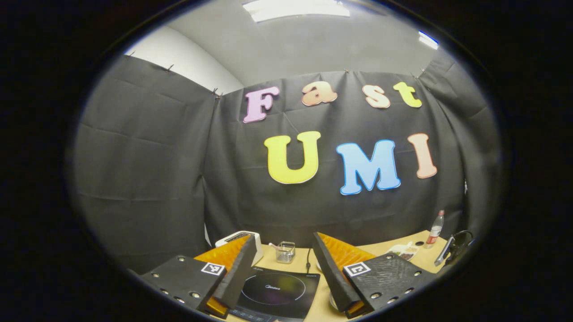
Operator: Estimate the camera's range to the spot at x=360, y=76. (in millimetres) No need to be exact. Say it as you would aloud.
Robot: eight hundred sixty-one millimetres
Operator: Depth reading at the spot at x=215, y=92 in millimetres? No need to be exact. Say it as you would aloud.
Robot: one thousand three hundred thirteen millimetres
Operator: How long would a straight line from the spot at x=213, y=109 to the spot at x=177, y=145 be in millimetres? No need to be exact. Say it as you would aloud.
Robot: six hundred ten millimetres
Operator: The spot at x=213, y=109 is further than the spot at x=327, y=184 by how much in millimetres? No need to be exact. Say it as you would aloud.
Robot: four hundred thirty-nine millimetres
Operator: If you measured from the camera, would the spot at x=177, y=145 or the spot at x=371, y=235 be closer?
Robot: the spot at x=371, y=235
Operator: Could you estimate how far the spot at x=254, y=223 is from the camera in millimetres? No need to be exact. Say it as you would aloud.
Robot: eight hundred thirty millimetres
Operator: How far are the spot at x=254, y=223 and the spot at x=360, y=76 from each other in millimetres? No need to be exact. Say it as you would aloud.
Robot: one thousand five hundred five millimetres
